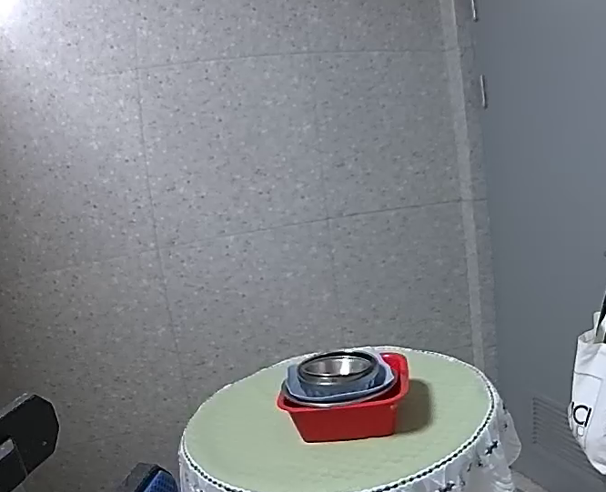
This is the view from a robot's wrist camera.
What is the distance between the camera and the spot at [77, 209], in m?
That's 1.653 metres.
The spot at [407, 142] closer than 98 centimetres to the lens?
no
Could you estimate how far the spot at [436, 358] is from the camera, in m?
Somewhere near 1.150 metres.
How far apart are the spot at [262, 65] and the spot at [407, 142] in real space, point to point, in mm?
My estimate is 580 millimetres.
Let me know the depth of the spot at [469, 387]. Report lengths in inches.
Roughly 39.5 inches.
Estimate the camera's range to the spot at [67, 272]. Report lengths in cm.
Around 165.7 centimetres.
